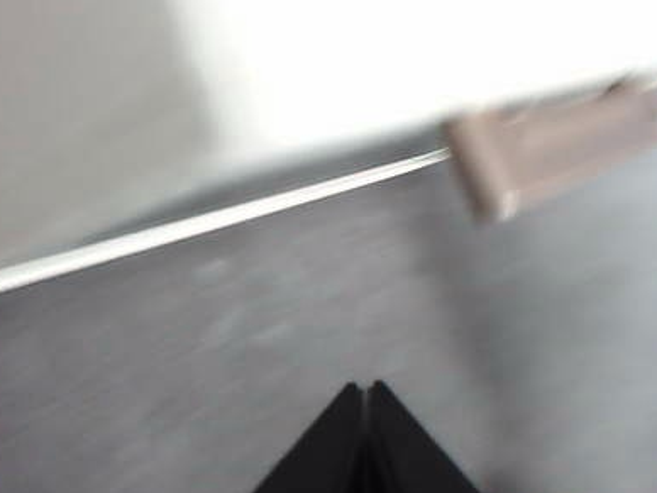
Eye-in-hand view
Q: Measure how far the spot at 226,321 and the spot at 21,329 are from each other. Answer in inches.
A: Approximately 3.7 inches
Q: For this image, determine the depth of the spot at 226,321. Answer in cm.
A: Approximately 35.7 centimetres
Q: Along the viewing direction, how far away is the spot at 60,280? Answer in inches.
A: Approximately 12.0 inches
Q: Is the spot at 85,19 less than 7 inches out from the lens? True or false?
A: True
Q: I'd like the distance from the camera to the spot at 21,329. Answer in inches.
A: Approximately 11.4 inches
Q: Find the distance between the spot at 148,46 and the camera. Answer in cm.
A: Approximately 11.1 centimetres
